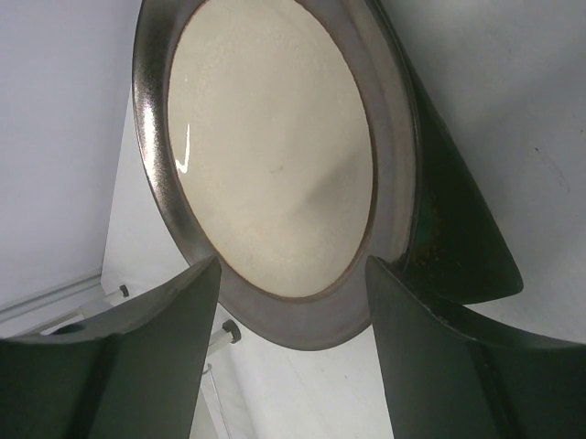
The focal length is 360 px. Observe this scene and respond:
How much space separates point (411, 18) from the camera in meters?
0.152

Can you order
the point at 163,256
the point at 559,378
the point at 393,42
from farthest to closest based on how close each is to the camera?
the point at 163,256, the point at 393,42, the point at 559,378

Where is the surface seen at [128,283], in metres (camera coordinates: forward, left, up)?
(0.628, 0.293, -0.104)

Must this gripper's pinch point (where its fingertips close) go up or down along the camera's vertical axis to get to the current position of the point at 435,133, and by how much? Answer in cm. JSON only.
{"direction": "up", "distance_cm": 5.1}

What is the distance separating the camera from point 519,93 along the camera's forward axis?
5.17 inches

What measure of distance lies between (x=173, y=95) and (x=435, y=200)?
184 millimetres

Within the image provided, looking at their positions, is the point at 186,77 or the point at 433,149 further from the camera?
the point at 186,77

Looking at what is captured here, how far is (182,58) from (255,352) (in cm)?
26.4

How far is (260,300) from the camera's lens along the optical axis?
0.236 meters

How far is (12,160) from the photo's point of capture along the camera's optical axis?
1.331 feet

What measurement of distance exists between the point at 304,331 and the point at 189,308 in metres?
0.104

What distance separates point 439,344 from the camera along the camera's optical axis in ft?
0.247

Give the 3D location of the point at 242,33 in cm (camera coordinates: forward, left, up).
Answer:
(18.4, 2.7, 9.9)

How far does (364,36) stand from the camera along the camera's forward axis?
0.120 meters

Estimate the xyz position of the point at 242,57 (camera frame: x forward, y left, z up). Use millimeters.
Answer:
(192, 28, 90)

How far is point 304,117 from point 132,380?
0.140 meters

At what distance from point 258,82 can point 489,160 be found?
12.0 cm

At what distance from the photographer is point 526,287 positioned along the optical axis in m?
0.149

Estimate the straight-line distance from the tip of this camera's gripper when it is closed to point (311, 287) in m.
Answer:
0.056

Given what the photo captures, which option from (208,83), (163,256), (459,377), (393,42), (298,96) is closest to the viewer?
(459,377)

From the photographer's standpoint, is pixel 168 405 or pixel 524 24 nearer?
pixel 168 405

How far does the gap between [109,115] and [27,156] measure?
0.344 ft

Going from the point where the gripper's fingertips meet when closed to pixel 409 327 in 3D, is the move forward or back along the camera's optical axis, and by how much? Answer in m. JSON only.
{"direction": "back", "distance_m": 0.055}

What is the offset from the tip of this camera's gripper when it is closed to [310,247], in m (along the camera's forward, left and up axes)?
(0.050, -0.011, 0.005)

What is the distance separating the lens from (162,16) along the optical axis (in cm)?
20.4

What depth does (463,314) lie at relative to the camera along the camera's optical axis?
8.7 cm

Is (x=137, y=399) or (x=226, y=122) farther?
(x=226, y=122)
